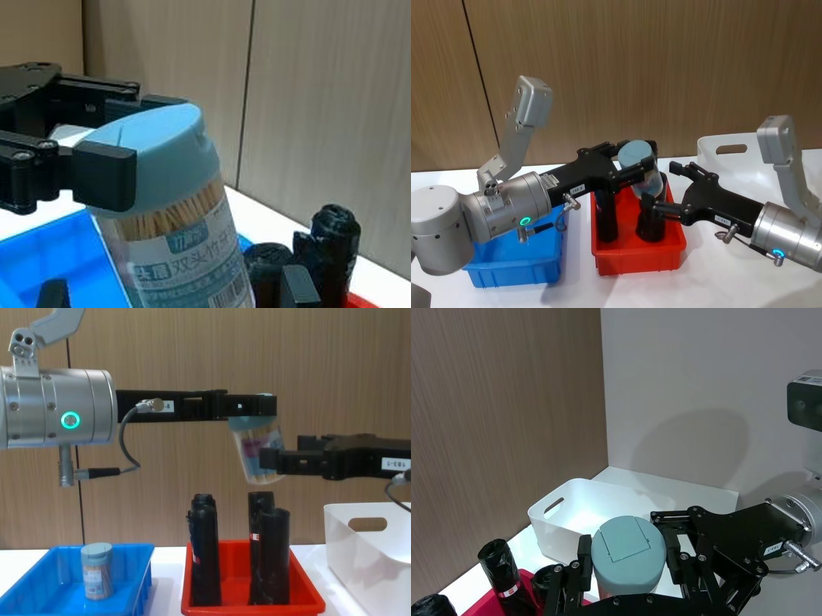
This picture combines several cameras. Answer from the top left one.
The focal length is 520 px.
The jar at 179,236 is at a depth of 7 in.
Of the spot at pixel 206,295 and the spot at pixel 207,103, the camera is farther from the spot at pixel 207,103.
The distance between the camera and the spot at pixel 141,55 comes out to 35 in.
Of the pair the spot at pixel 307,49 and the spot at pixel 128,265, the one farther out is the spot at pixel 307,49.
Straight-line distance, the jar at 179,236 to the spot at pixel 141,55: 29 in.
Seen from the camera, the spot at pixel 324,112 lies at a depth of 26 in.
